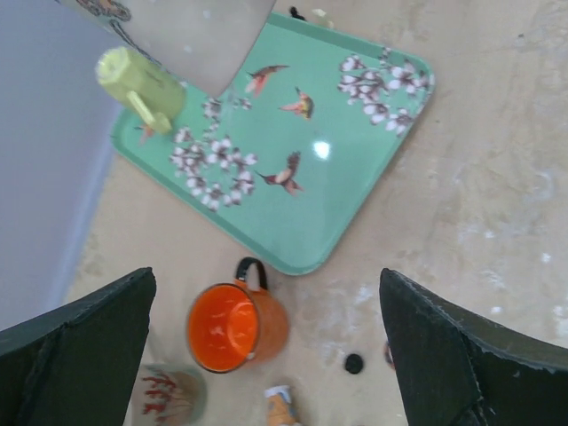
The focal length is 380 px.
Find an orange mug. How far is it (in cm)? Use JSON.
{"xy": [238, 321], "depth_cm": 46.5}
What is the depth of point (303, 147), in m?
0.501
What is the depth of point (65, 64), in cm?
59.3
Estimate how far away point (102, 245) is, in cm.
59.9
